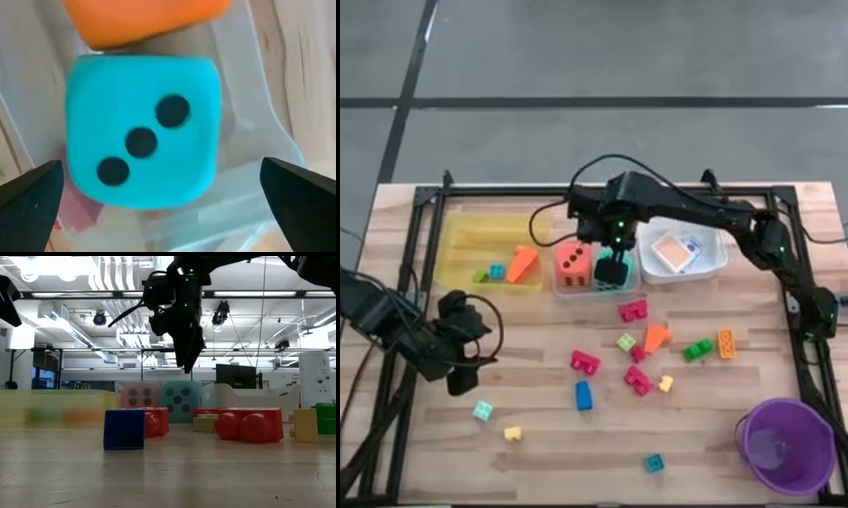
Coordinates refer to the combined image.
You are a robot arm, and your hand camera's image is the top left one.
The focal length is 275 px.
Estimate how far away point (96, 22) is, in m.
0.122
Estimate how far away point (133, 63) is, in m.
0.126
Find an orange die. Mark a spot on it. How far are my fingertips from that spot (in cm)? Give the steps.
Where the fingertips would meet: pixel (170, 174), depth: about 10.9 cm
Orange die: pixel (144, 8), depth: about 11.8 cm
Forward = object depth - fingertip depth = 11.8 - 10.9 = 0.9 cm
Right of the fingertips: about -1.0 cm
Down from the fingertips: about -7.0 cm
Straight-line distance = sqrt(forward^2 + right^2 + down^2) = sqrt(0.9^2 + (-1.0)^2 + (-7.0)^2) = 7.1 cm
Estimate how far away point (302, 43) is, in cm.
20.0
